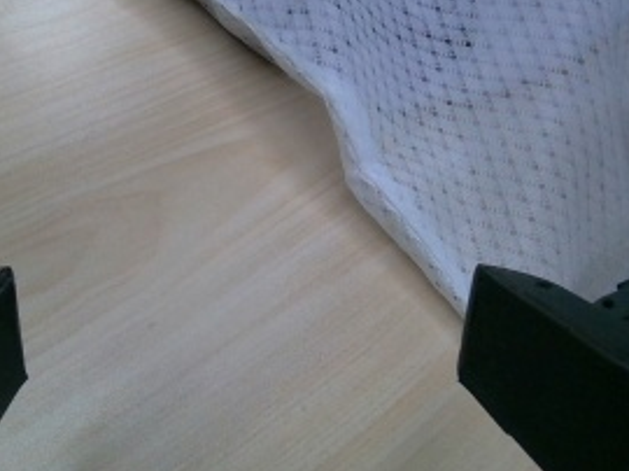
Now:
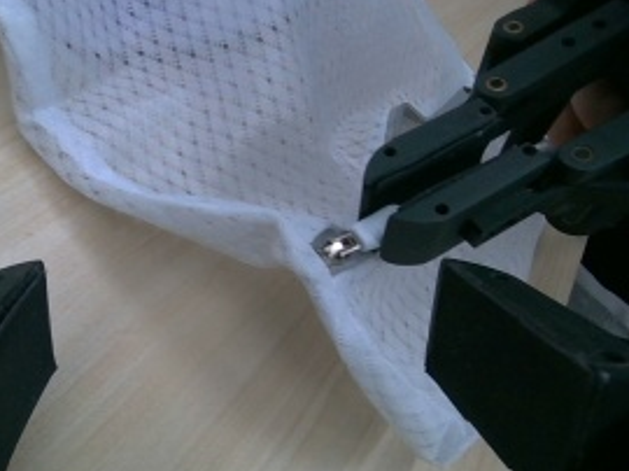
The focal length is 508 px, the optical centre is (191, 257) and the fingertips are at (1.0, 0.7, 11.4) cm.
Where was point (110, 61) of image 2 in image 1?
[418, 116]
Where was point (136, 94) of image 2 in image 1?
[445, 146]
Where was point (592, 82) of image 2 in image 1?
out of view
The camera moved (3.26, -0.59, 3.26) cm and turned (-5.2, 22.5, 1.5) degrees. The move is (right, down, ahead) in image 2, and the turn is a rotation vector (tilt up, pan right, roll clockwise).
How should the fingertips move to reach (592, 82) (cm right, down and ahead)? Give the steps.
Same point in image 1: out of view, so can't triangulate
Depth ~ 14.5 cm
Right of the camera ~ 11.6 cm
Down from the camera ~ -5.0 cm
Offset = (right, down, depth) - fingertips = (11.6, -5.0, 14.5) - (1.0, 0.7, 11.4) = (10.6, -5.7, 3.1) cm
Between the fingers? no
